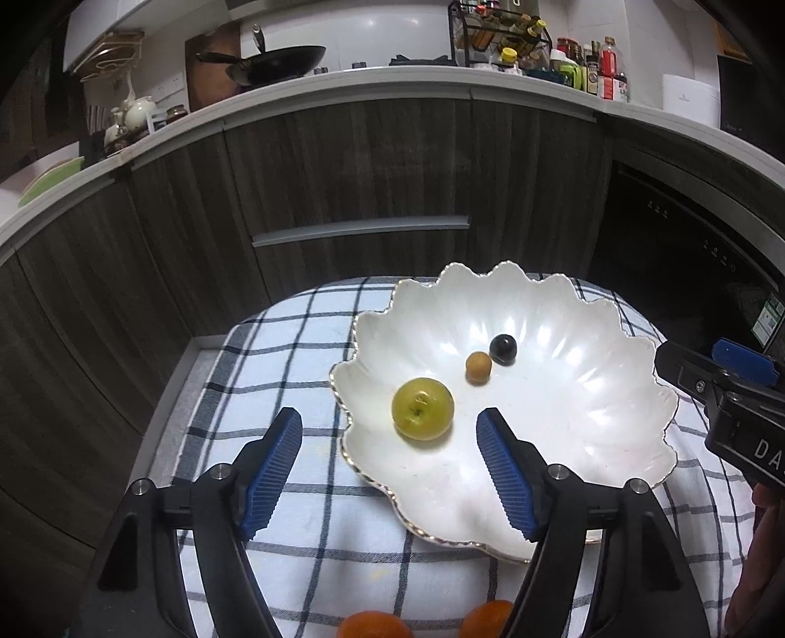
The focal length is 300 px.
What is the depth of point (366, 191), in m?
0.679
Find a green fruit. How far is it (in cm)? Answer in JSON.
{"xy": [423, 406], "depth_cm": 21.0}
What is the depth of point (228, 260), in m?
0.782
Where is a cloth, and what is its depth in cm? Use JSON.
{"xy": [333, 554], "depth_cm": 17.1}
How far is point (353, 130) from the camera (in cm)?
57.2
